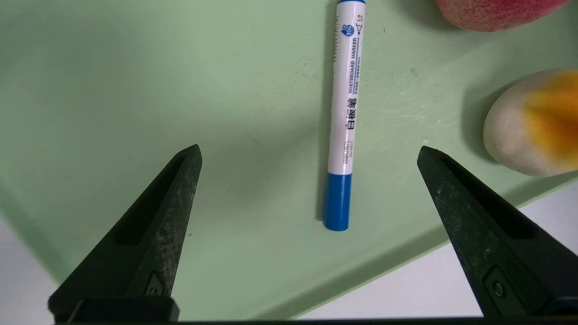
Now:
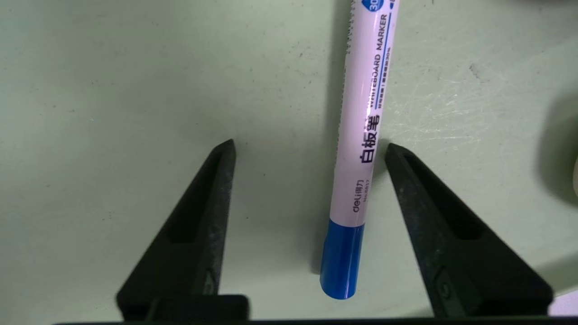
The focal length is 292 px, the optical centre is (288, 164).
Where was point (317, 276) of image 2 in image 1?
[320, 221]
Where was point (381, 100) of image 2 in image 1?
[356, 89]
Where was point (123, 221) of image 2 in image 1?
hidden
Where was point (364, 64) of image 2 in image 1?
[345, 67]
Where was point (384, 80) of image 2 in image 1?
[357, 76]
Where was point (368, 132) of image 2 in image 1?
[350, 108]
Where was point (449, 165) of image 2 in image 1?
[405, 135]
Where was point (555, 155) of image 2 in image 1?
[472, 126]
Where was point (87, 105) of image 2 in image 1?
[164, 99]
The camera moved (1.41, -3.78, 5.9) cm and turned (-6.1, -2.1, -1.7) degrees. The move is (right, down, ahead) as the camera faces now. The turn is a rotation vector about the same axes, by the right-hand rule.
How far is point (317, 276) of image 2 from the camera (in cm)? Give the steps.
Match in image 1: (320, 221)
Lens distortion: small
Corrected for the turn = (320, 221) rotated by (6.1, 2.1, 1.7) degrees = (329, 191)
Shift in y = 191 - 276 = -85 px
Pixels from centre = 191 - 164 = 27 px
Depth = (focal length * move down - pixels from centre * move ahead) / shift = (292 * (-3.78) - 27 * 5.9) / (-85) = (-1103.76 - 159.3) / (-85) = -1263.06 / (-85) = 14.9 cm
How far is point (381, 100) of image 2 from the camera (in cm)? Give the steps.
Match in image 1: (356, 89)
Lens distortion: small
Corrected for the turn = (356, 89) rotated by (6.1, 2.1, 1.7) degrees = (373, 56)
Shift in y = 56 - 100 = -44 px
Pixels from centre = 56 - 164 = -108 px
Depth = (focal length * move down - pixels from centre * move ahead) / shift = (292 * (-3.78) - (-108) * 5.9) / (-44) = (-1103.76 - (-637.2)) / (-44) = -466.56 / (-44) = 10.6 cm
